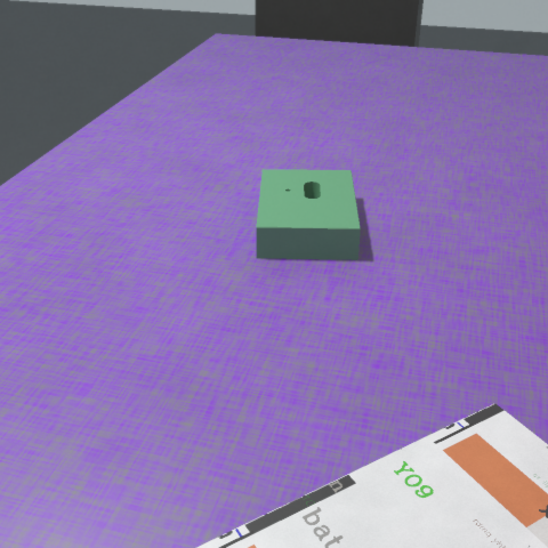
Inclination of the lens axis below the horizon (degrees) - 32°
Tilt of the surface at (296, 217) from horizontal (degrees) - 0°
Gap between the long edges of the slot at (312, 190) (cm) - 1.3 cm
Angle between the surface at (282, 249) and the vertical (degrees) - 0°
